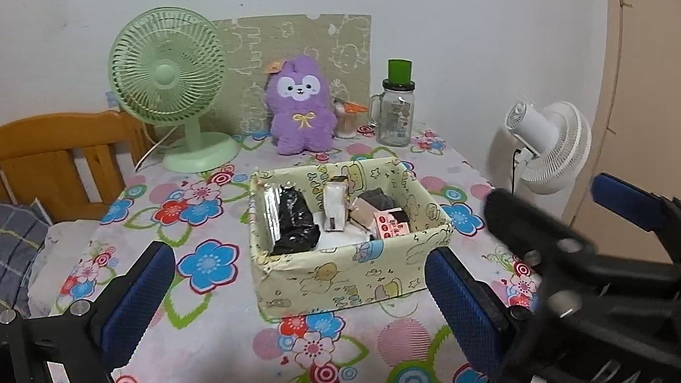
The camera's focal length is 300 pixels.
- To move the view from the purple plush toy located at (296, 95) over to the green desk fan located at (165, 66), should the frame pan right or left?
- Left
- In a mirror-image copy of the picture, is the purple plush toy located at (296, 95) farther right than the green desk fan located at (165, 66)?
- No
